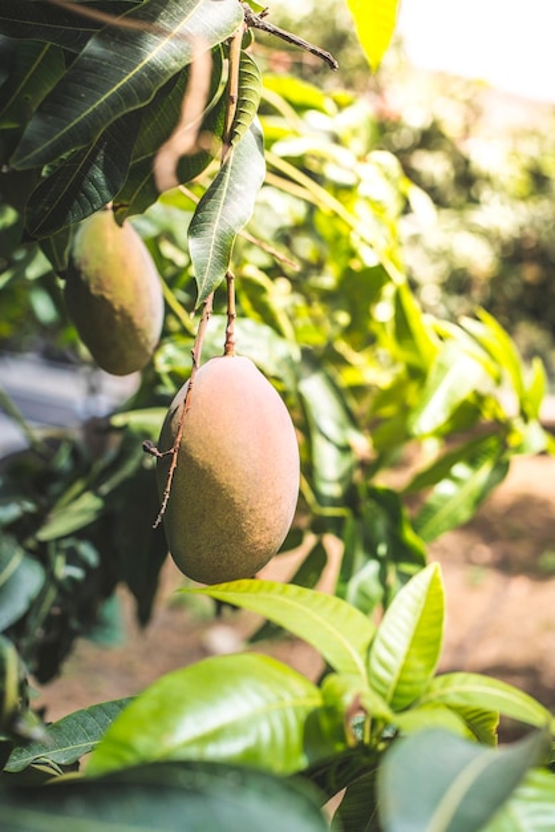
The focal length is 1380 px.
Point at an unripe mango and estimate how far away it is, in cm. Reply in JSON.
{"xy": [229, 473], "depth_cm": 71.5}
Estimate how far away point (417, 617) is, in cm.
68.3
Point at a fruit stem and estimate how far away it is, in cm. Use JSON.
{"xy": [185, 410], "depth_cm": 69.4}
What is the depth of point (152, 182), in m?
0.79
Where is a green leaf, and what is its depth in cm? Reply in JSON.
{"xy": [215, 718], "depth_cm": 56.6}
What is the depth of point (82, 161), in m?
0.74
